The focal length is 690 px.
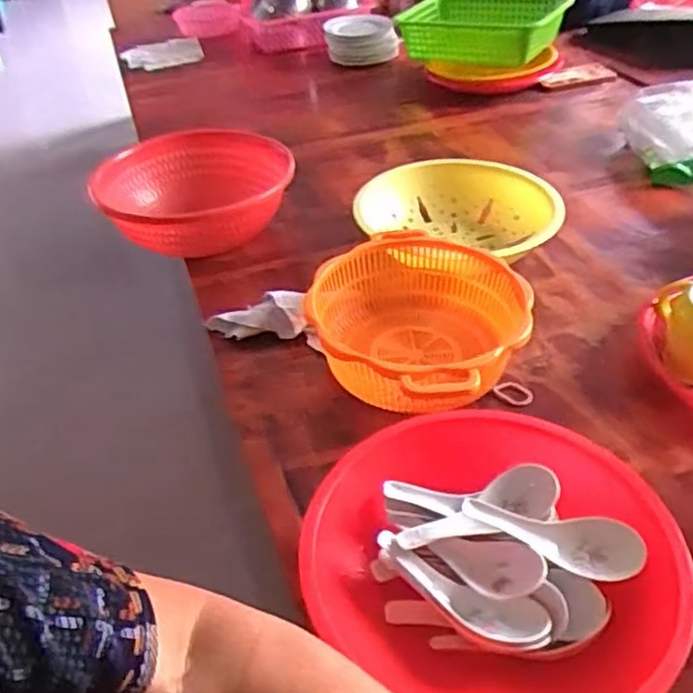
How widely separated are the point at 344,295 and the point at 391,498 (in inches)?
12.23

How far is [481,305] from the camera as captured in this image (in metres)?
0.788

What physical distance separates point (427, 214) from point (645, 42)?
81.2cm

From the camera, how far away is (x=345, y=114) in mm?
1361

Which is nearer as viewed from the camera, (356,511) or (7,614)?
(7,614)

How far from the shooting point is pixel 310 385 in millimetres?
726

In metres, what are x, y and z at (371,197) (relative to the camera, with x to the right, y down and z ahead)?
(0.033, -0.200, 0.936)

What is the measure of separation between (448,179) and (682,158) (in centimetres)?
35.5

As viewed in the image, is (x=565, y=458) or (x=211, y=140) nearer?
(x=565, y=458)

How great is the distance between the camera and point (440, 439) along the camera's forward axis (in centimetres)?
54.9

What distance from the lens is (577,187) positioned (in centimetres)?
102.7

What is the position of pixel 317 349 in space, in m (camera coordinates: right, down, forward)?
(-0.033, 0.004, 0.774)

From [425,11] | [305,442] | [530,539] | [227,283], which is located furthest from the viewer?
[425,11]

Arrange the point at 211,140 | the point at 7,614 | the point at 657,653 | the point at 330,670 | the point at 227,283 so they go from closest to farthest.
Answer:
the point at 7,614 → the point at 330,670 → the point at 657,653 → the point at 227,283 → the point at 211,140

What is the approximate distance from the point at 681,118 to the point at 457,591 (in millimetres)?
884

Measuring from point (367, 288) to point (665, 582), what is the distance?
1.468 ft

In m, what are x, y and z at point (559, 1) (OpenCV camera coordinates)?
(0.413, -0.670, 1.348)

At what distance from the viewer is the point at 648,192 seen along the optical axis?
39.02 inches

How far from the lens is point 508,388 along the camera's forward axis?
69.8cm

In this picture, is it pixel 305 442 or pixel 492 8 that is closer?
pixel 305 442

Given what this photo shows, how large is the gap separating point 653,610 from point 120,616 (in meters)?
0.331

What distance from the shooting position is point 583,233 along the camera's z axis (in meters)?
0.927

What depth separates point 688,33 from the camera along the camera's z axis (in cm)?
139.2
